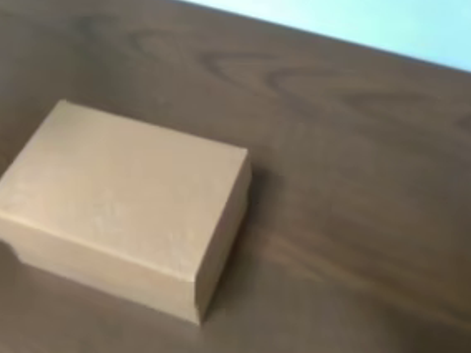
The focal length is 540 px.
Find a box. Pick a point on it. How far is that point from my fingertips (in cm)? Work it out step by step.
Where the fingertips would meet: at (219, 350), depth ~ 9.5 cm
Box: at (116, 203), depth ~ 45.4 cm
Ahead = object depth - fingertip depth = 45.4 - 9.5 = 35.9 cm
Right of the fingertips ~ -8.7 cm
Down from the fingertips ~ 0.7 cm
Straight-line distance = sqrt(ahead**2 + right**2 + down**2) = sqrt(35.9**2 + (-8.7)**2 + 0.7**2) = 36.9 cm
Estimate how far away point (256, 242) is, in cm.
54.1
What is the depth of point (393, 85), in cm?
67.6
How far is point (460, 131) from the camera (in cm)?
62.6
